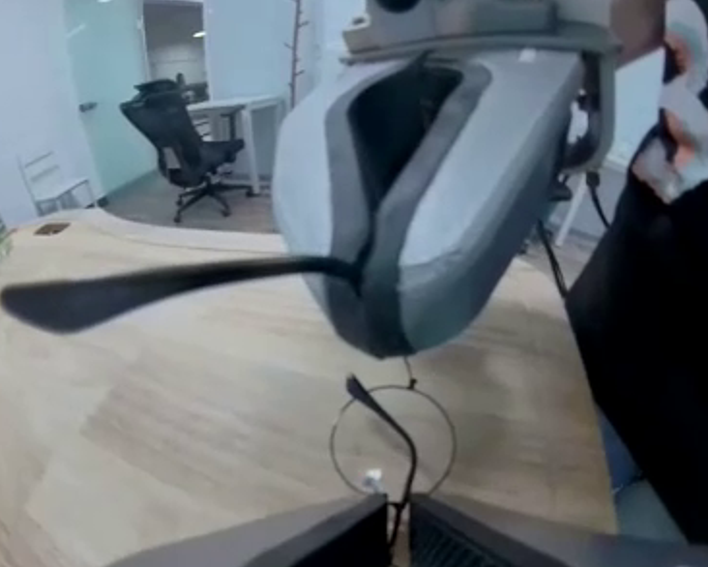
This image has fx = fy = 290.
Q: Please compare the spot at pixel <126, 364> and the spot at pixel <333, 188> and say which is nearer to the camera.
A: The spot at pixel <333, 188>
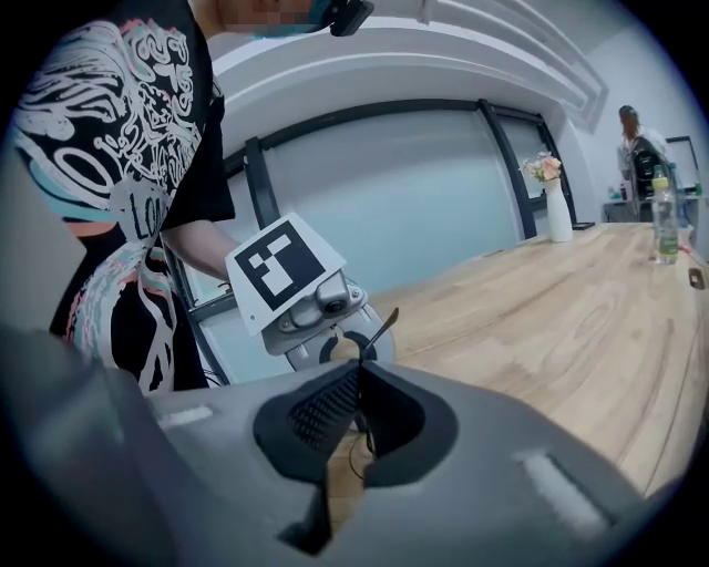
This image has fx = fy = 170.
Q: Please compare the spot at pixel <233, 346> and the spot at pixel <341, 326> and say which is nearer to the camera.
A: The spot at pixel <341, 326>
